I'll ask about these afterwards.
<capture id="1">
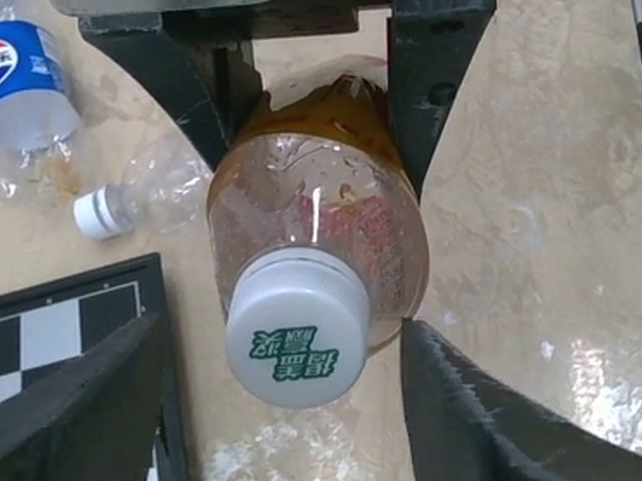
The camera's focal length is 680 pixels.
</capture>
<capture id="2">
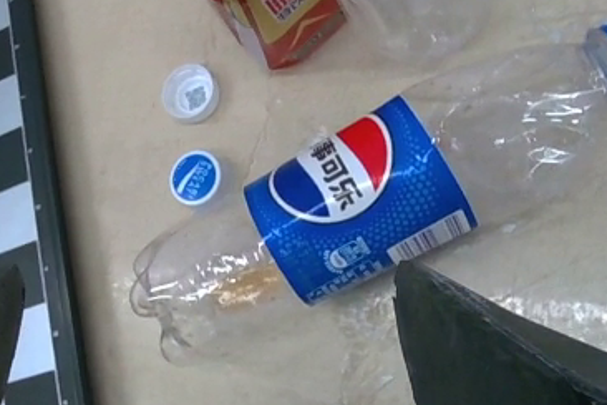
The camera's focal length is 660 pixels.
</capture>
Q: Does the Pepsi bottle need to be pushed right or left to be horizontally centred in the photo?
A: left
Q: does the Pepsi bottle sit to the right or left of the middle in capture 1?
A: left
